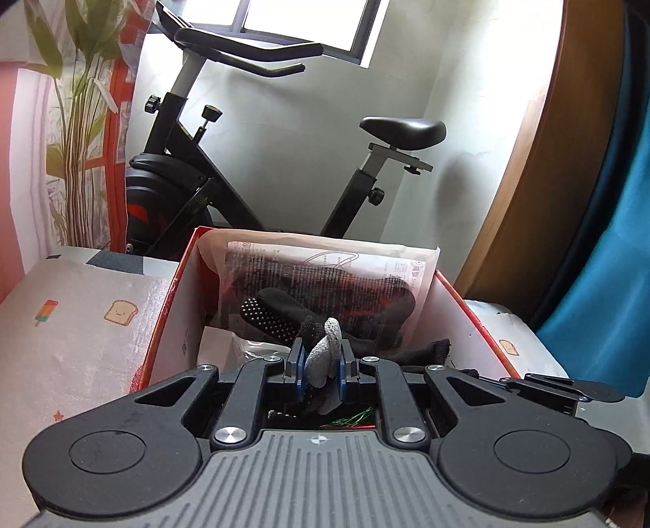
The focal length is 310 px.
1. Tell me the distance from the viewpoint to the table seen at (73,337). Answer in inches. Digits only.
10
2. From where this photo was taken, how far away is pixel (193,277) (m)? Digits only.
0.27
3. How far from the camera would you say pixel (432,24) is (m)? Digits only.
0.80
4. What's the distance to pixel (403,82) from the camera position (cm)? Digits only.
93
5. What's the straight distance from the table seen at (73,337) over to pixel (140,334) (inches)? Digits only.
3
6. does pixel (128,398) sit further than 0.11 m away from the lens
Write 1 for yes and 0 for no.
0
